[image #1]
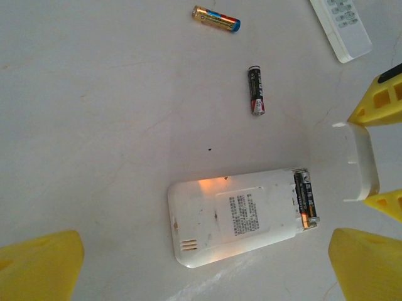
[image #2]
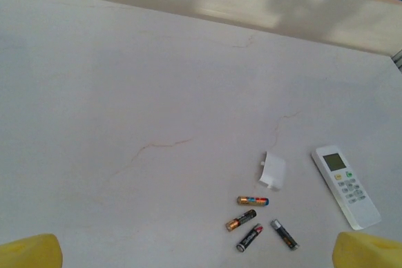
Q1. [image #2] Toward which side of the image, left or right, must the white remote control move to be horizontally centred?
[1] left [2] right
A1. 1

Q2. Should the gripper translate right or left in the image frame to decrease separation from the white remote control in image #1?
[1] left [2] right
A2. 2

